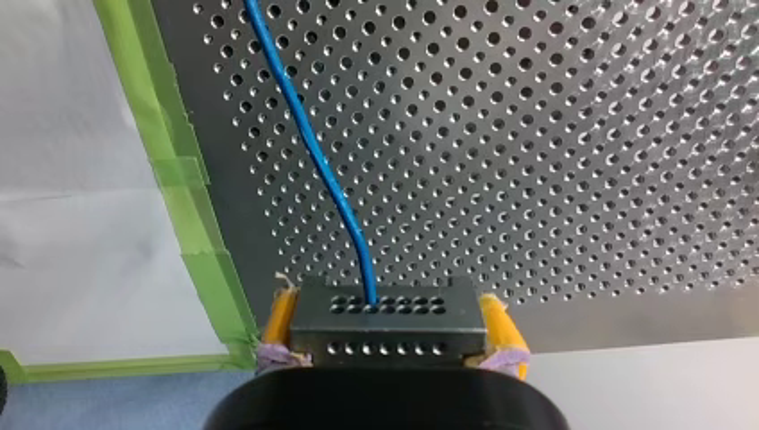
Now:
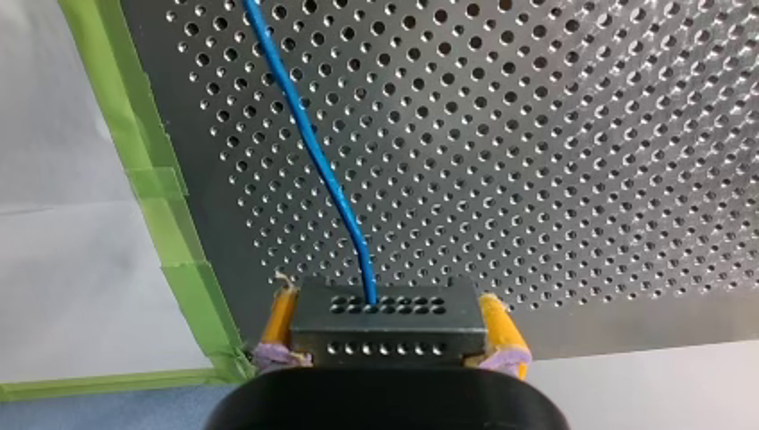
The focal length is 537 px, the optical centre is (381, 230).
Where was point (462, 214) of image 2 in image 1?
[475, 206]
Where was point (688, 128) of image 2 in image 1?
[699, 125]
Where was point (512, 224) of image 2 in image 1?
[525, 218]
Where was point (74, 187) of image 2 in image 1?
[98, 174]
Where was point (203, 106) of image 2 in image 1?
[226, 97]
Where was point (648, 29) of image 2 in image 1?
[663, 27]
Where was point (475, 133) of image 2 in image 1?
[490, 127]
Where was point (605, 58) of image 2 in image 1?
[620, 55]
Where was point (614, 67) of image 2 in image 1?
[629, 64]
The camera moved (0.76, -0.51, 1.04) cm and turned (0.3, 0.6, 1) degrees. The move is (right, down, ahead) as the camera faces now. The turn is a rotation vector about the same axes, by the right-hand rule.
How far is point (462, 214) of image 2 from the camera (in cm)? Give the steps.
In image 1: (475, 206)
Lens distortion: small
With the camera's turn undone = (475, 206) rotated by (-0.3, -0.6, -1) degrees = (469, 207)
Shift in x = 469 − 462 = 7 px, too small to triangulate
Depth ≈ 42.1 cm
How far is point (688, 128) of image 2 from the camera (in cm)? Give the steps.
In image 1: (699, 125)
Lens distortion: small
With the camera's turn undone = (699, 125) rotated by (-0.3, -0.6, -1) degrees = (689, 123)
Shift in y = 123 − 128 = -5 px, too small to triangulate
Depth ≈ 37.6 cm
